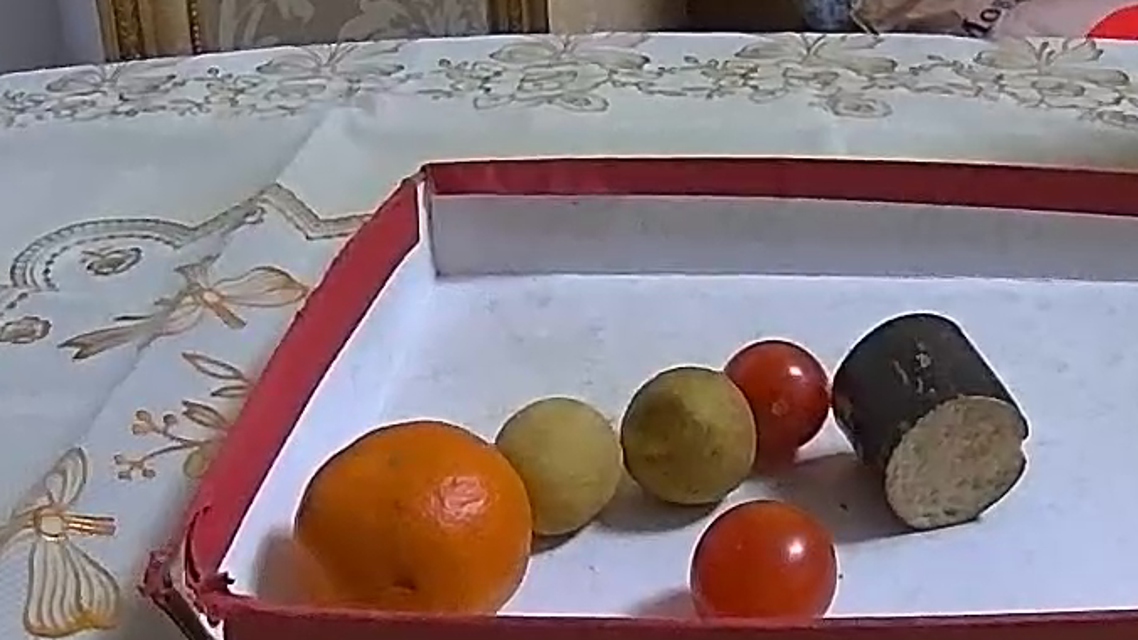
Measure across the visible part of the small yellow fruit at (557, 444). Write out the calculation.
Real size ~ 2.7 cm
Endpoints: (537, 400), (592, 519)
Apparent size = sqrt((592 - 537)**2 + (519 - 400)**2) = 131 px
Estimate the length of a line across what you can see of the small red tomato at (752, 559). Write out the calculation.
Real size ~ 2.5 cm
Endpoints: (692, 559), (834, 559)
Apparent size = 834 - 692 = 142 px
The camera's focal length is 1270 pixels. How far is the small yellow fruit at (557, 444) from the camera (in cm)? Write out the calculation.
Distance = focal length * real size / apparent size = 1270 * 2.7 / 131 = 26.2 cm
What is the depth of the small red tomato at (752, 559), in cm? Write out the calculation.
Distance = focal length * real size / apparent size = 1270 * 2.5 / 142 = 22.4 cm
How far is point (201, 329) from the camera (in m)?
0.341
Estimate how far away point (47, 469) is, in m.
0.293
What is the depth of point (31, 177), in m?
0.487
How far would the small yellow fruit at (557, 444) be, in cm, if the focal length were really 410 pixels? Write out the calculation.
Distance = focal length * real size / apparent size = 410 * 2.7 / 131 = 8.5 cm
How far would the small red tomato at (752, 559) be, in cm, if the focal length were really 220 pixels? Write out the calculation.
Distance = focal length * real size / apparent size = 220 * 2.5 / 142 = 3.9 cm
